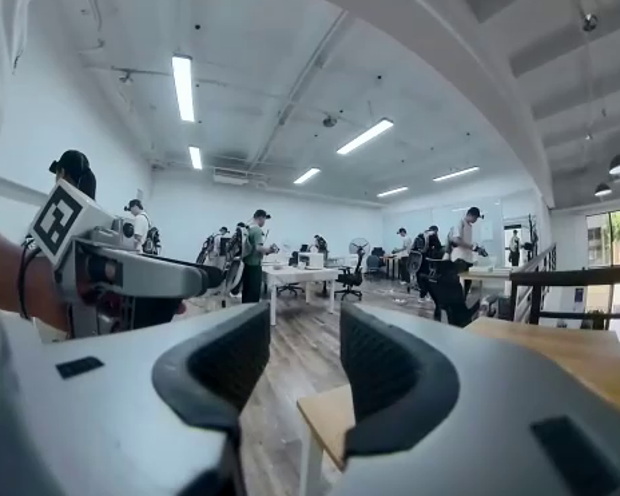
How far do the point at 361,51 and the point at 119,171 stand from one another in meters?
4.66

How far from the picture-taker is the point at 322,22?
125.9cm

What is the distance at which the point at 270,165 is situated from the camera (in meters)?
5.33

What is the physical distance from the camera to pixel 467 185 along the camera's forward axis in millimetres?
4543

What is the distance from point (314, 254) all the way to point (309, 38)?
3.11 metres

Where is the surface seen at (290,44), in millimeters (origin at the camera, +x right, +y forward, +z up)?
(-207, 1560, 2253)

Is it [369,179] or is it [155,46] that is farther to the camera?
[369,179]

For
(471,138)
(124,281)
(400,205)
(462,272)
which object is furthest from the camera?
(400,205)

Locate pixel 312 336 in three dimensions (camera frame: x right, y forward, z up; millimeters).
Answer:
(30, 2664, -1177)

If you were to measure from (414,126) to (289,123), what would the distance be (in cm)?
265.8

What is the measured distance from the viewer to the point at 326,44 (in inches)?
60.04

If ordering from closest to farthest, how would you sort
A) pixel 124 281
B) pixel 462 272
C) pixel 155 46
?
pixel 124 281, pixel 155 46, pixel 462 272

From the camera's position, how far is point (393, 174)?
19.479 ft

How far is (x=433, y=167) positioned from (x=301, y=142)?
158.46 inches

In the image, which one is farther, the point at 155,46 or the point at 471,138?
the point at 471,138

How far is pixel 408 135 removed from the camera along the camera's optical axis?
384.6 cm

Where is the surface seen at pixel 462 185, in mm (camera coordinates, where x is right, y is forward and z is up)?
(4232, 4616, 1548)

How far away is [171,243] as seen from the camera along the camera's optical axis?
477.1 cm

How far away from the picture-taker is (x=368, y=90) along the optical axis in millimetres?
2537

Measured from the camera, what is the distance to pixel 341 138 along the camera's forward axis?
4.11 m

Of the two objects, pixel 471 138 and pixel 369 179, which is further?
pixel 369 179

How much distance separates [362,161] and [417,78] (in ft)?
10.31

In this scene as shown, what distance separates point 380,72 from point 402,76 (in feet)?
1.24
